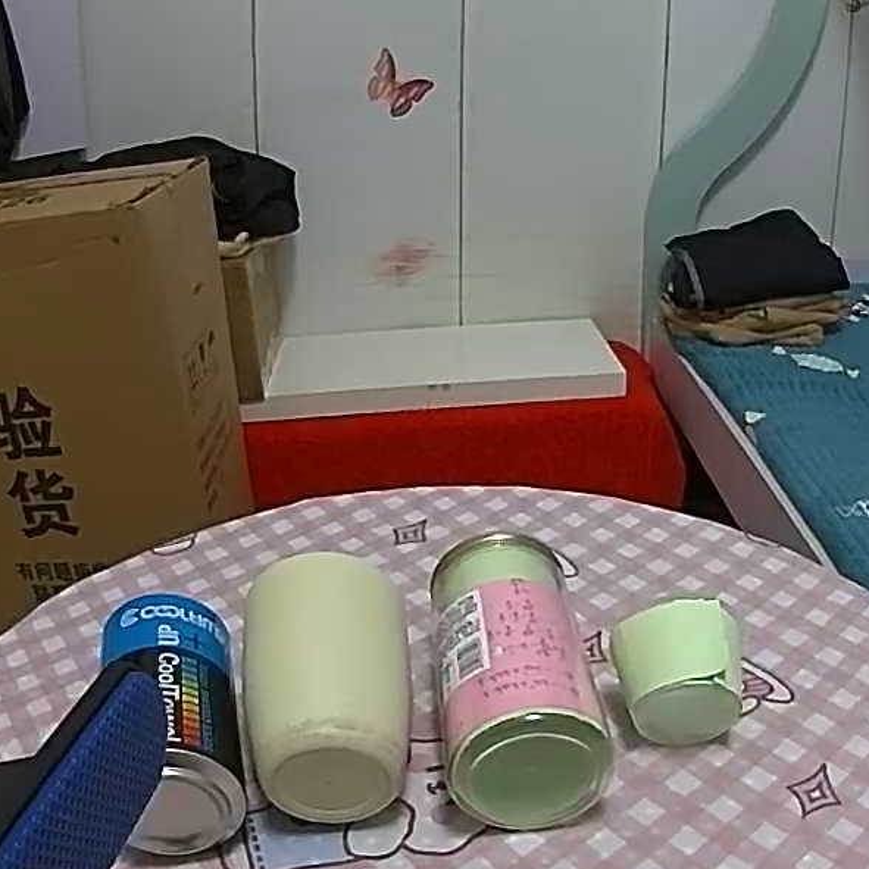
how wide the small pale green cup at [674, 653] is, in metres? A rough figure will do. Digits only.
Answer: 0.05
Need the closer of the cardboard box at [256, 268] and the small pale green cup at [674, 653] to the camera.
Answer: small pale green cup
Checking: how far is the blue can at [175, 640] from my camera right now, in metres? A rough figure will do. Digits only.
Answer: 0.37
